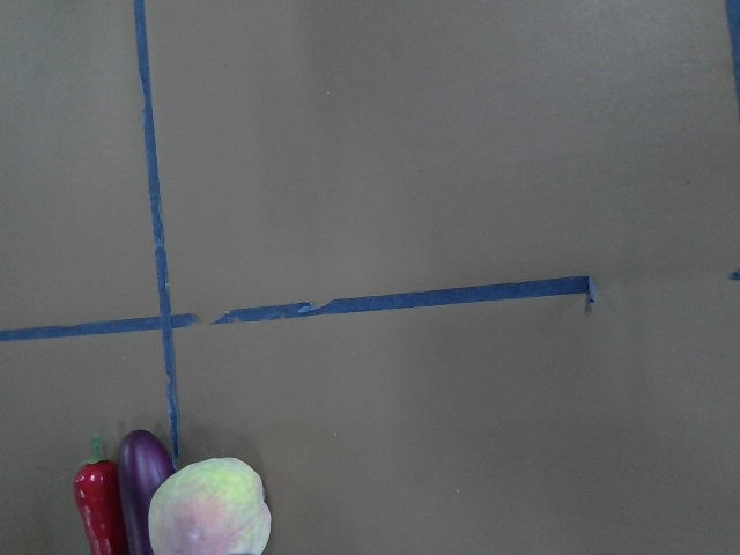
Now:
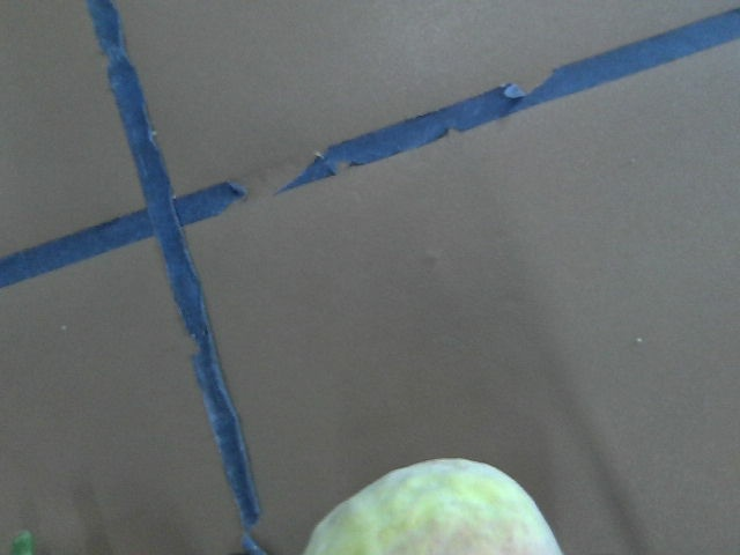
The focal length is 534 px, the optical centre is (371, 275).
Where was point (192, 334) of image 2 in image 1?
[167, 375]
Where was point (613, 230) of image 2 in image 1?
[336, 382]
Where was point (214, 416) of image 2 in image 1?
[170, 411]
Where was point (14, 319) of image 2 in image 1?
[107, 348]
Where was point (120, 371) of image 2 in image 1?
[141, 381]
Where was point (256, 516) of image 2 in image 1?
[177, 455]
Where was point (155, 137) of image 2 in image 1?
[168, 286]
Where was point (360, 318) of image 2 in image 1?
[229, 388]
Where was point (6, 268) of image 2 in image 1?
[107, 326]
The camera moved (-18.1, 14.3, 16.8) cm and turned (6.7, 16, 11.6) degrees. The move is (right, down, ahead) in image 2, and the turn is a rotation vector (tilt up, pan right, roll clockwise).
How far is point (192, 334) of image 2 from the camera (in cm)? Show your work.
Same point in image 1: (167, 375)
Lens distortion: small
Corrected for the turn = (167, 375) rotated by (-6.7, -16, -11.6) degrees = (-3, 529)
Disparity in x = -3 - 192 = -195 px
Pixels from centre = -3 - 371 = -374 px
Depth = (focal length · move right - pixels from centre · move ahead) / disparity = (534 · (-18.1) - (-374) · 16.8) / (-195) = (-9665.4 - (-6283.2)) / (-195) = -3382.2 / (-195) = 17.3 cm
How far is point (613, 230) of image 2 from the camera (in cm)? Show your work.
Same point in image 1: (336, 382)
Lens distortion: small
Corrected for the turn = (336, 382) rotated by (-6.7, -16, -11.6) degrees = (208, 478)
Disparity in x = 208 - 613 = -405 px
Pixels from centre = 208 - 371 = -163 px
Depth = (focal length · move right - pixels from centre · move ahead) / disparity = (534 · (-18.1) - (-163) · 16.8) / (-405) = (-9665.4 - (-2738.4)) / (-405) = -6927 / (-405) = 17.1 cm
